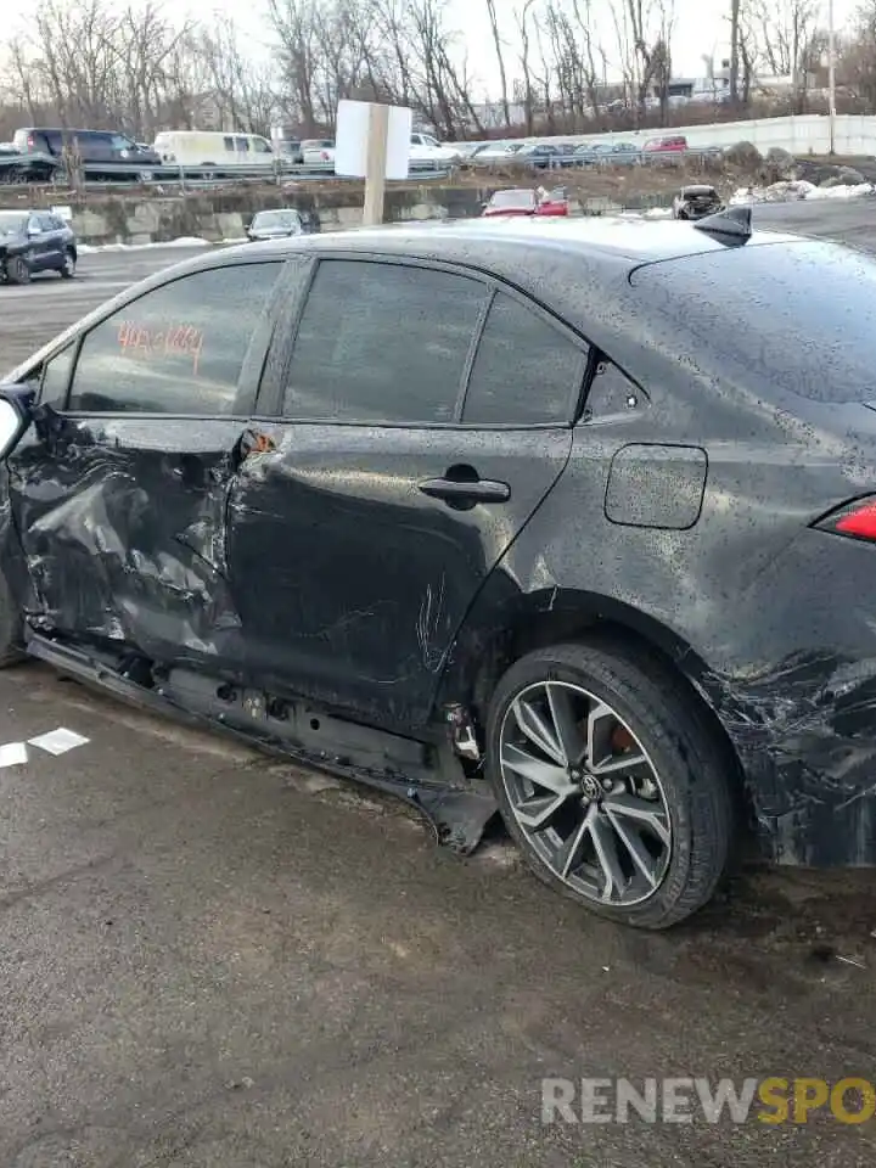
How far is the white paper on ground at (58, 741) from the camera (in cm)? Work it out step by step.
Edge pixels: (27, 741), (89, 741)
Physical size ≈ 22.5 cm
Size in pixels = 89 − 27 = 62 px
Focal length ≈ 1250 px
Depth = focal length × physical size / size in pixels = 1250 × 22.5 / 62 = 453.6 cm
